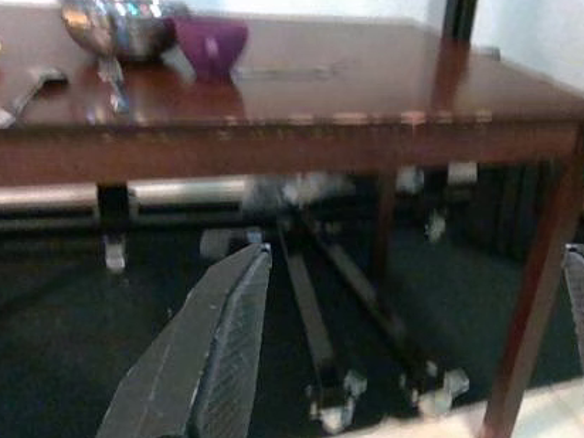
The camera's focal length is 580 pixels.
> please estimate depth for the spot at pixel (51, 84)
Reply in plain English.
61.0 cm.
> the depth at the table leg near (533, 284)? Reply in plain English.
77.4 cm or so.
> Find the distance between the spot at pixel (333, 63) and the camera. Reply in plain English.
The depth is 76.1 cm.
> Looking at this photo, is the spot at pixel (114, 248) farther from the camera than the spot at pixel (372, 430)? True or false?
True.
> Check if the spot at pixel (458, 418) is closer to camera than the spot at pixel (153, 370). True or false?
False.
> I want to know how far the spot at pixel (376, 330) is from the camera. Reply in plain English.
Its depth is about 121.5 cm.
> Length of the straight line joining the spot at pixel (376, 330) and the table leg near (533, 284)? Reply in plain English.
Roughly 49.0 cm.
